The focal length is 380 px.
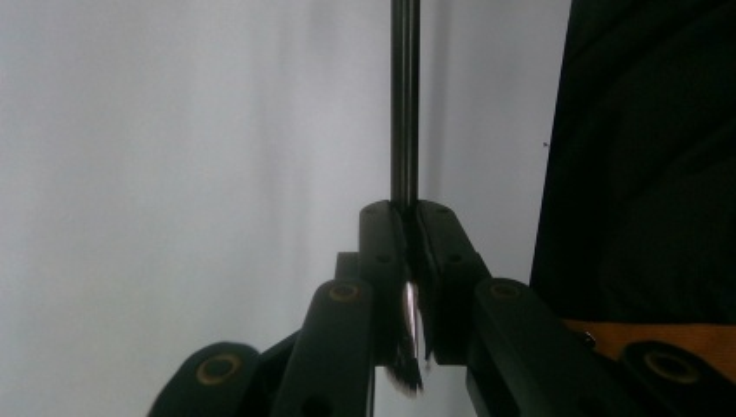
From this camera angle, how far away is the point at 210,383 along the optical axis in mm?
53

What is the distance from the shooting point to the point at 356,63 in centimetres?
18.0

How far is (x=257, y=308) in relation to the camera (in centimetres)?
17.6

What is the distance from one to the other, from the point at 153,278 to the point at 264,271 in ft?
0.169

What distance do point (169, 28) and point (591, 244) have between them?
24.9 cm

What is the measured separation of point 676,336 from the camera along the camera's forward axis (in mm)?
195

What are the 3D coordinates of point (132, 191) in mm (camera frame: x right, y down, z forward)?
(-110, -8, 175)

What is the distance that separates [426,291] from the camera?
0.083 metres

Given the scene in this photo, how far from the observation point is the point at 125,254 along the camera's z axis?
0.174 metres

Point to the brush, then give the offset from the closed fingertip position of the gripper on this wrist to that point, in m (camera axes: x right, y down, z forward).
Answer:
(403, 112), offset (-0.001, -0.031, -0.020)

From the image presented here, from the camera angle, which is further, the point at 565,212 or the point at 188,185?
the point at 565,212

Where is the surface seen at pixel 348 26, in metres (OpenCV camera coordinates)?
(-0.010, -0.087, 0.180)

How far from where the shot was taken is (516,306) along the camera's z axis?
66 millimetres

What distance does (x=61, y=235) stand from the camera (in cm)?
17.3

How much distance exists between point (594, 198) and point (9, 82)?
30.3 cm

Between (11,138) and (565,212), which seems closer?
(11,138)

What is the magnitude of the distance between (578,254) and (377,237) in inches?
6.95
